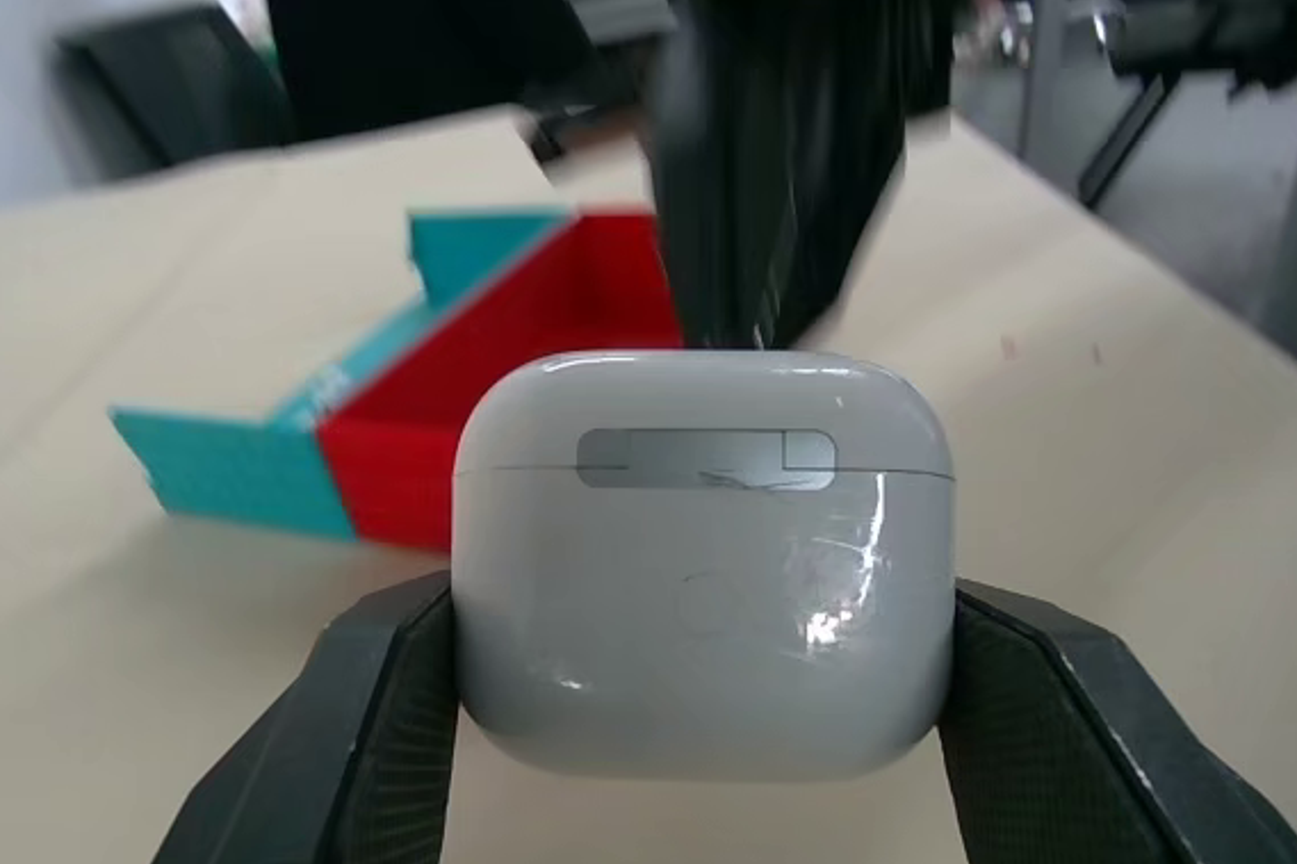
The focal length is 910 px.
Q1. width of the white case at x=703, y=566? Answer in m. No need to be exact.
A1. 0.05 m

